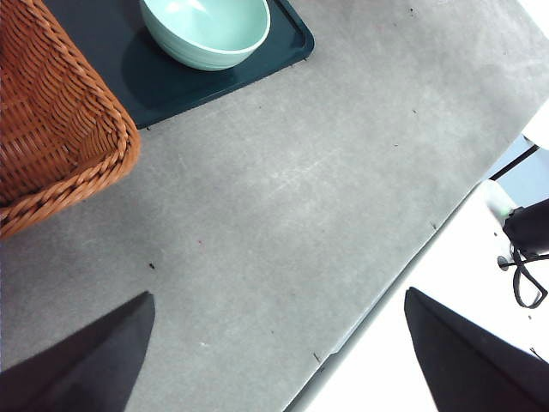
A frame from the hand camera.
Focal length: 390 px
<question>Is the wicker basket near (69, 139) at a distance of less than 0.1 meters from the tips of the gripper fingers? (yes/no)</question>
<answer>no</answer>
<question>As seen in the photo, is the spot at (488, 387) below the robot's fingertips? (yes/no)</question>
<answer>yes</answer>
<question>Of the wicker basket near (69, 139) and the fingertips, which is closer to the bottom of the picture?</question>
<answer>the fingertips</answer>
